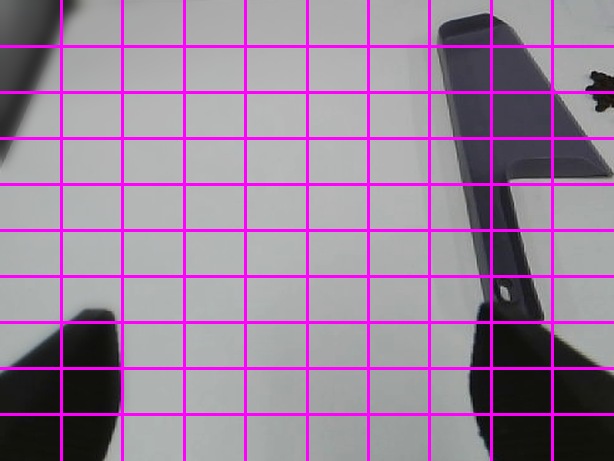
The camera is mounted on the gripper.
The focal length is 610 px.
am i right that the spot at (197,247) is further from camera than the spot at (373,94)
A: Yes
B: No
B
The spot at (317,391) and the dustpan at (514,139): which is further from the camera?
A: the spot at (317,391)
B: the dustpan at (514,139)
B
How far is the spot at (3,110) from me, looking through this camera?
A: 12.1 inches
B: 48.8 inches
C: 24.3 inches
C
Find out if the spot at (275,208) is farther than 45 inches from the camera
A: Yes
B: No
B
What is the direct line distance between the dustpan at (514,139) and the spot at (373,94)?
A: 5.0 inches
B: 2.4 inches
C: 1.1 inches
A
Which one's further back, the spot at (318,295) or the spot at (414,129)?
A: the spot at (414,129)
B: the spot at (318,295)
A
